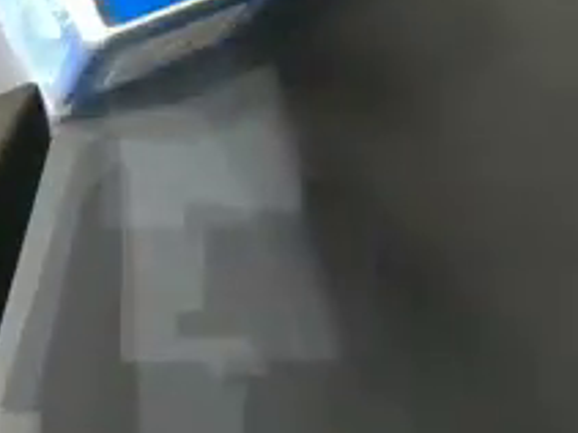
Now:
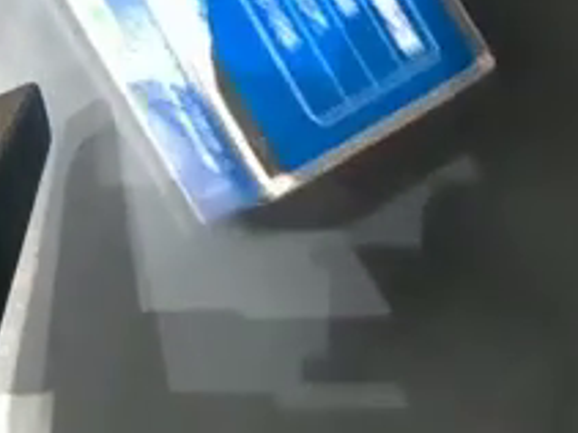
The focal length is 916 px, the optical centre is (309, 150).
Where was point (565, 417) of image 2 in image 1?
[347, 335]
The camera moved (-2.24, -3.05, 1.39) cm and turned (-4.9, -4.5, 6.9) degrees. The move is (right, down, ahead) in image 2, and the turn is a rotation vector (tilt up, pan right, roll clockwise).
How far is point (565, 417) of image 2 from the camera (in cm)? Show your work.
Match in image 1: (347, 335)
Lens distortion: small
Corrected for the turn = (347, 335) rotated by (4.9, 4.5, -6.9) degrees = (436, 246)
Parallax in y = 246 - 417 = -171 px
Pixels from centre = 246 - 150 = 96 px
Depth = (focal length * move down - pixels from centre * move ahead) / parallax = (916 * (-3.05) - 96 * 1.39) / (-171) = (-2793.8 - 133.44) / (-171) = -2927.24 / (-171) = 17.1 cm
